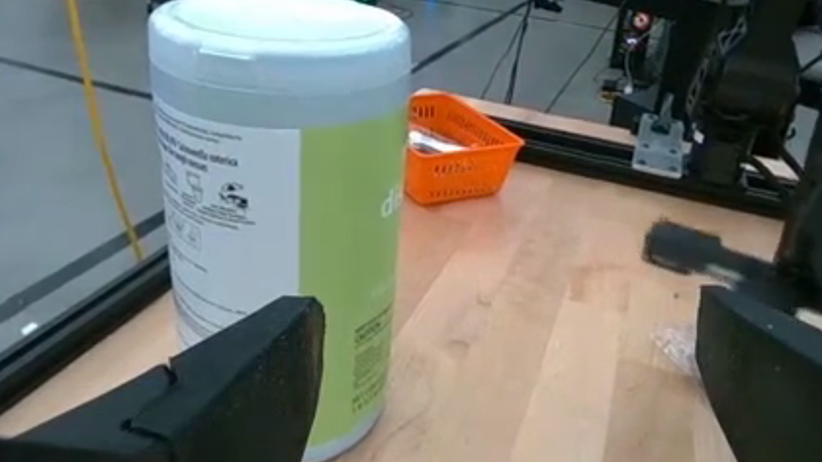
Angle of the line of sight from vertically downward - 58 deg
